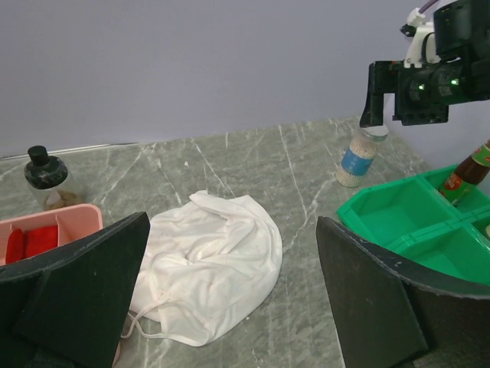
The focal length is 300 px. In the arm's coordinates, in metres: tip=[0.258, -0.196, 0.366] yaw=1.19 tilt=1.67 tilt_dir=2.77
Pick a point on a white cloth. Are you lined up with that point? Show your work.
White cloth: at (213, 257)
Spot straight below the gripper: below the picture
Error right in the picture ≈ -0.005 m
Error up in the picture ≈ 0.174 m
Picture right, in the arm's axes = (cos(yaw), sin(yaw)) = (cos(1.19), sin(1.19)) = (0.372, 0.928)
Picture up, in the arm's axes = (-sin(yaw), cos(yaw)) = (-0.928, 0.372)
Move = error right × picture right + error up × picture up = -0.005 × (0.372, 0.928) + 0.174 × (-0.928, 0.372) = (-0.163, 0.060) m
New position = tip + move = (0.258, -0.196) + (-0.163, 0.060) = (0.095, -0.136) m
Distance to move = √((-0.163)² + 0.060²) = 0.174 m
Lined up (within 0.02 m)? 0.174 ≥ 0.02, so no
